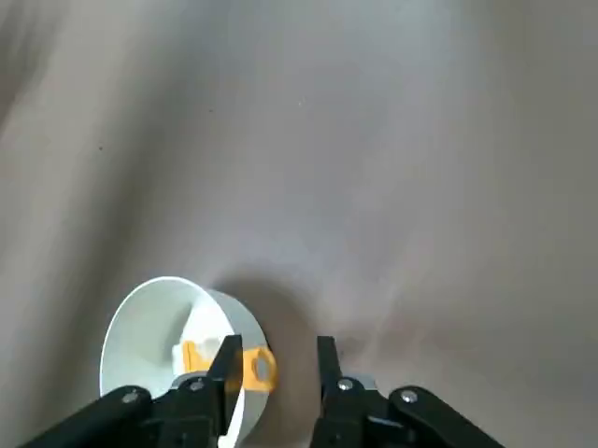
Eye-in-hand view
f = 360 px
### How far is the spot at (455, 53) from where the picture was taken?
It's 203 mm away.

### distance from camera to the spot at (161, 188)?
Around 302 mm.

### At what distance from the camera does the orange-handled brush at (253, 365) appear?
The depth is 171 mm.

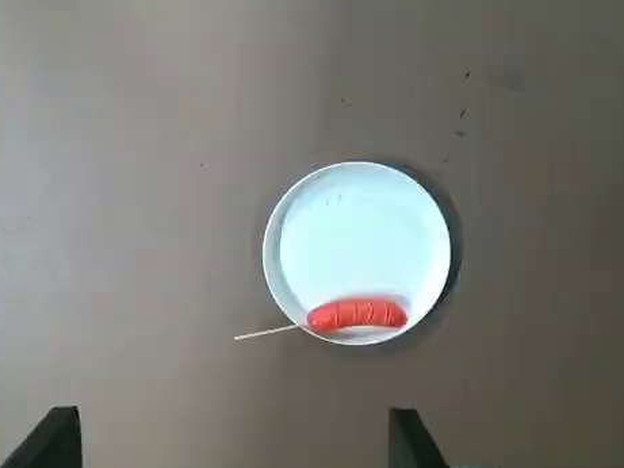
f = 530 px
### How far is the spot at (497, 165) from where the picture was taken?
It's 530 mm away.

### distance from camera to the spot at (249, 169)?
Around 529 mm.

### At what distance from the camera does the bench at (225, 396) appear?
The depth is 562 mm.

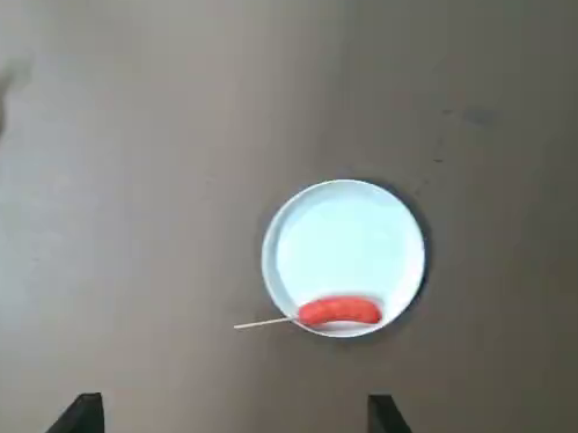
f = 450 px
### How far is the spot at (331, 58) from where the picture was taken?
It's 515 mm away.

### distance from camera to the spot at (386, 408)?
Around 124 mm.

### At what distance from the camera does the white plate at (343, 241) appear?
The depth is 530 mm.

